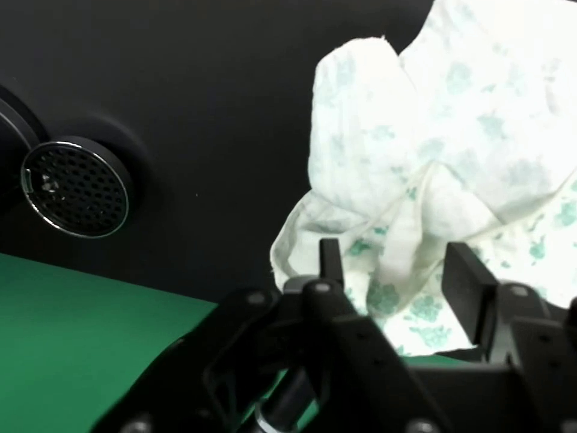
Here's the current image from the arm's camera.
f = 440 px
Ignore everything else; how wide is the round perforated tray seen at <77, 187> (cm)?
That'd be about 8.9 centimeters.
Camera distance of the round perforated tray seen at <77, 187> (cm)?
I'd say 36.3 centimeters.
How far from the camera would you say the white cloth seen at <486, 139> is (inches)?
About 7.0 inches.
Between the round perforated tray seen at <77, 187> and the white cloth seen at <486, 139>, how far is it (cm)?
The distance is about 32.3 centimeters.
